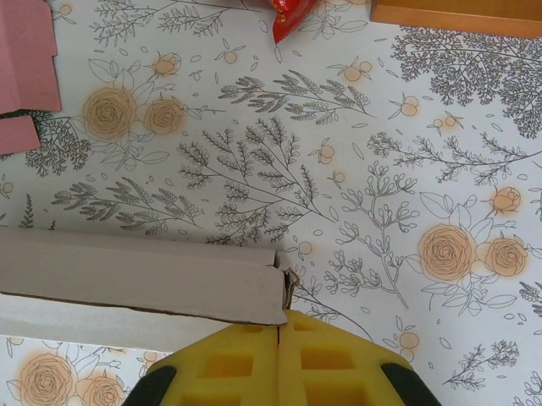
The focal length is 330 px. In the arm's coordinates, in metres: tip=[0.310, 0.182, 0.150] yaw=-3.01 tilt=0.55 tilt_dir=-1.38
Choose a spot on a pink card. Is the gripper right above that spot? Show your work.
Pink card: pixel (18, 130)
Going straight down, the gripper lands at: (283, 276)
Gap right in the image ≈ -0.188 m
Gap up in the image ≈ 0.107 m
Image right, in the arm's axes = (cos(yaw), sin(yaw)) = (cos(-3.01), sin(-3.01)) = (-0.991, -0.131)
Image up, in the arm's axes = (-sin(yaw), cos(yaw)) = (0.131, -0.991)
Move = gap right × image right + gap up × image up = -0.188 × (-0.991, -0.131) + 0.107 × (0.131, -0.991) = (0.200, -0.081) m
New position = tip + move = (0.310, 0.182) + (0.200, -0.081) = (0.510, 0.101) m
Length of the move = √(0.200² + (-0.081)²) = 0.216 m
Lined up (within 0.02 m)? 0.216 ≥ 0.02, so no
